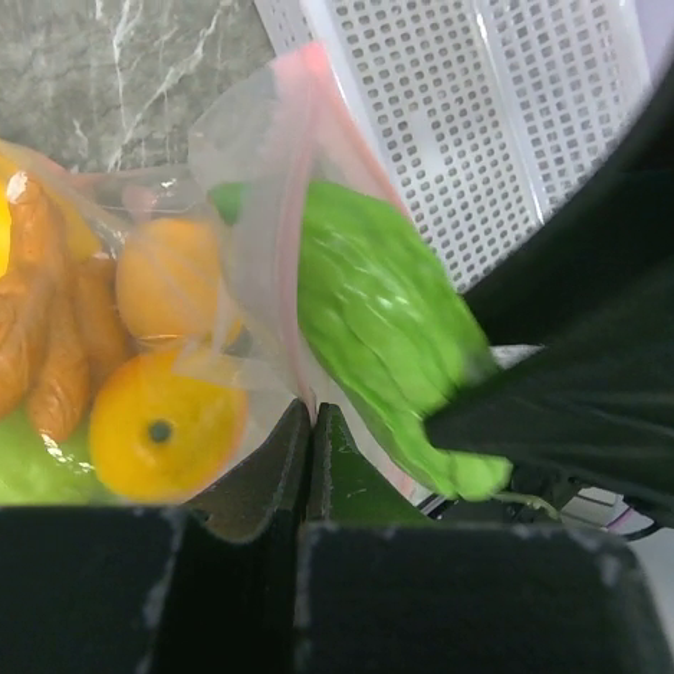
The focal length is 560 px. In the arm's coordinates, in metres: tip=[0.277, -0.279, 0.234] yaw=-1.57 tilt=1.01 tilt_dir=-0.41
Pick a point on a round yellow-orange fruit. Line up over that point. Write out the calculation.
Round yellow-orange fruit: pixel (165, 430)
Going straight down, the gripper lands at: (200, 392)
Error right in the image ≈ -0.013 m
Error up in the image ≈ -0.015 m
Image right, in the arm's axes = (cos(yaw), sin(yaw)) = (cos(-1.57), sin(-1.57)) = (0.001, -1.000)
Image up, in the arm's axes = (-sin(yaw), cos(yaw)) = (1.000, 0.001)
Move = error right × image right + error up × image up = -0.013 × (0.001, -1.000) + (-0.015) × (1.000, 0.001) = (-0.015, 0.013) m
Target = tip + move = (0.277, -0.279) + (-0.015, 0.013) = (0.262, -0.266) m
Distance to move = √((-0.015)² + 0.013²) = 0.01985 m
Already lined up (within 0.02 m)? 0.01985 < 0.02, so yes
